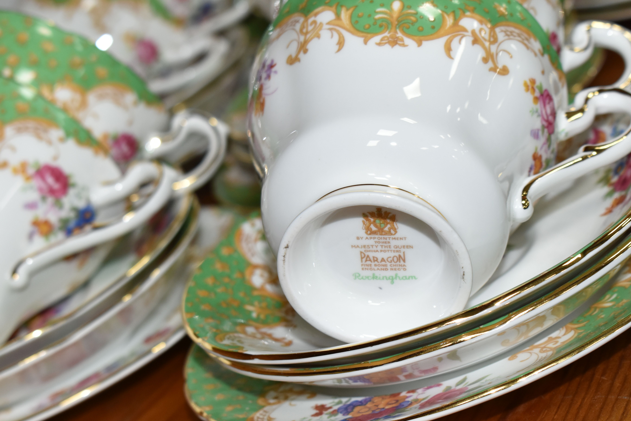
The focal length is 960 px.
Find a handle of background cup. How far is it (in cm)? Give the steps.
Pixel: (113, 226)
Opposite edges: (11, 285), (175, 170)
Span in the image = sqrt((175 - 11)**2 + (285 - 170)**2) = 200 px
Physical span ~ 5.8 cm
Depth = focal length * physical span / span in the image = 960 * 5.8 / 200 = 27.8 cm
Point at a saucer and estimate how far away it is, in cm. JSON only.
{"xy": [293, 340], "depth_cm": 25.6}
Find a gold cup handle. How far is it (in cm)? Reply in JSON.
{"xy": [586, 152], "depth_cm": 23.3}
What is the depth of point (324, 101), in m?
0.226
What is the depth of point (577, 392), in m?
0.230
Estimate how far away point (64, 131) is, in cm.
28.3
